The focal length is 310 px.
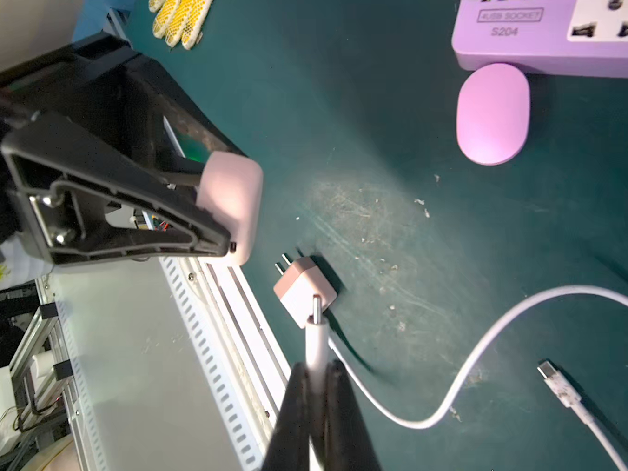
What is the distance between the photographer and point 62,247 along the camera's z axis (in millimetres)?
122

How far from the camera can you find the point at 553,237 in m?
0.203

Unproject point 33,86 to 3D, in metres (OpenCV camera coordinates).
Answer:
(-0.104, -0.051, 0.111)

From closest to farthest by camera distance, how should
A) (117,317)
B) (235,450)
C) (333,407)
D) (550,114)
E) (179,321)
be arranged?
1. (333,407)
2. (550,114)
3. (235,450)
4. (179,321)
5. (117,317)

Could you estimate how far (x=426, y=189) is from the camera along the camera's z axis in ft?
0.799

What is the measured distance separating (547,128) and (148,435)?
59.9 centimetres

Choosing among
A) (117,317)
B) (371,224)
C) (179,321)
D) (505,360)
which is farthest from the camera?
(117,317)

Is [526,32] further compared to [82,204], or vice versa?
[526,32]

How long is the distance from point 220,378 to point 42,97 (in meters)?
0.349

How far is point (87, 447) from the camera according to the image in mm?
613

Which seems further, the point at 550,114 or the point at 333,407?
the point at 550,114

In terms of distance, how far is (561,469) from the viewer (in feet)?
0.702

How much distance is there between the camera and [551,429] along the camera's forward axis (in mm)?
215

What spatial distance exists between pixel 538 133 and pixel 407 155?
0.283 ft

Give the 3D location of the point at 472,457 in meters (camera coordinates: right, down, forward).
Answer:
(0.115, 0.148, 0.242)

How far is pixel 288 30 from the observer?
0.304 meters

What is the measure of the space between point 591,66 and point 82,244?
0.899 feet

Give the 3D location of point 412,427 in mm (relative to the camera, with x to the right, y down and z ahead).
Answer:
(78, 141, 265)

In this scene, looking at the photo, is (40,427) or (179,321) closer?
(179,321)

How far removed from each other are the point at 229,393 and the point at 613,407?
1.127ft

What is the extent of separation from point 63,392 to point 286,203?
0.684 metres

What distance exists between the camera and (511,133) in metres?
0.191

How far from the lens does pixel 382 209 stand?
0.866 feet
